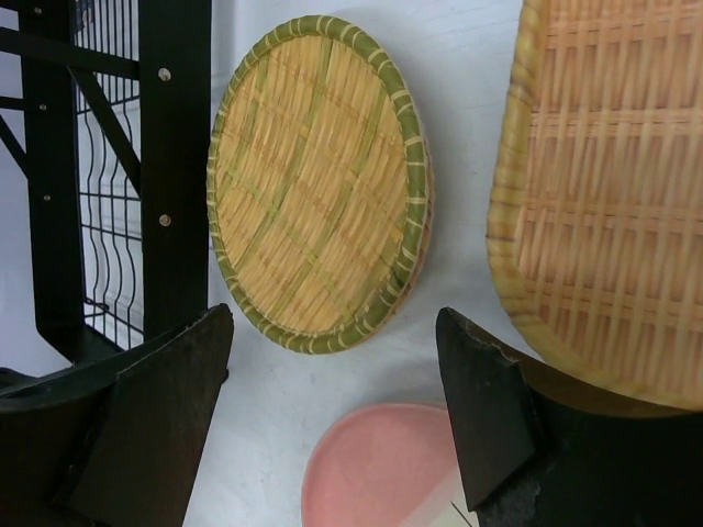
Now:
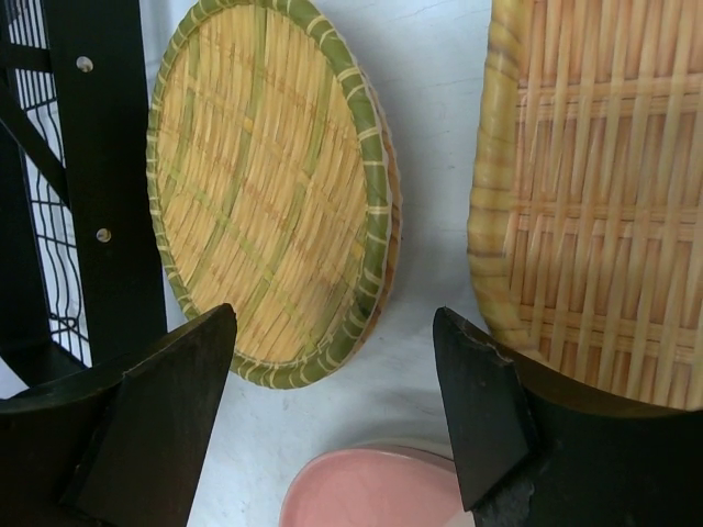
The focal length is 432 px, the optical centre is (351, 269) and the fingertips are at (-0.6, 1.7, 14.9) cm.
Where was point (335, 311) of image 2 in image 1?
[372, 285]
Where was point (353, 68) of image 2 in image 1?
[404, 90]
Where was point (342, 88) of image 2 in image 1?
[393, 105]
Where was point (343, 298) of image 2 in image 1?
[380, 274]
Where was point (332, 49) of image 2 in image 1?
[387, 75]
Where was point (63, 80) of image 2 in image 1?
[146, 87]
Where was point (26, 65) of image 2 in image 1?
[118, 72]
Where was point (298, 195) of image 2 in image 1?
[344, 191]
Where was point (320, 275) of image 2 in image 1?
[361, 257]
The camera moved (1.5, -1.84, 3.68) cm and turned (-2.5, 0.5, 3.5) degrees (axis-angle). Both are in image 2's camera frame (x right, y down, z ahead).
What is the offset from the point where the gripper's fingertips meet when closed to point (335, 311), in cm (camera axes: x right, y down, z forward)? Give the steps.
Match in image 1: (372, 285)
Lens distortion: small
Without the rotation = (372, 285) rotated by (2.5, -0.5, -3.5) degrees = (369, 265)
Parallax in y = 265 - 311 = -46 px
Pixels from centre = 265 - 269 = -4 px
Depth = (focal length * move down - pixels from centre * move ahead) / parallax = (432 * (-1.84) - (-4) * 3.68) / (-46) = (-794.88 - (-14.72)) / (-46) = -780.16 / (-46) = 17.0 cm
Right of the camera = (x - centre x) * depth / focal length = (335 - 351) * 17.0 / 432 = -0.6 cm
Down from the camera = (y - centre y) * depth / focal length = (311 - 269) * 17.0 / 432 = 1.7 cm
From the fingertips = (right, down, depth) - fingertips = (-0.6, 1.7, 17.0) - (-0.6, 1.7, 14.9) = (0.0, 0.0, 2.1) cm
Is that point where the fingertips would close? maybe
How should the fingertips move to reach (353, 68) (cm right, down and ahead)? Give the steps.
Match in image 1: (404, 90)
Lens distortion: small
Without the rotation = (404, 90) rotated by (2.5, -0.5, -3.5) degrees = (389, 65)
Parallax in x = 389 - 353 = 36 px
Pixels from centre = 389 - 351 = 38 px
Depth = (focal length * move right - pixels from centre * move ahead) / parallax = (432 * 1.5 - 38 * 3.68) / 36 = (648 - 139.84) / 36 = 508.16 / 36 = 14.1 cm
Right of the camera = (x - centre x) * depth / focal length = (353 - 351) * 14.1 / 432 = 0.1 cm
Down from the camera = (y - centre y) * depth / focal length = (68 - 269) * 14.1 / 432 = -6.6 cm
From the fingertips = (right, down, depth) - fingertips = (0.1, -6.6, 14.1) - (-0.6, 1.7, 14.9) = (0.7, -8.3, -0.8) cm
Is that point where the fingertips would close? no
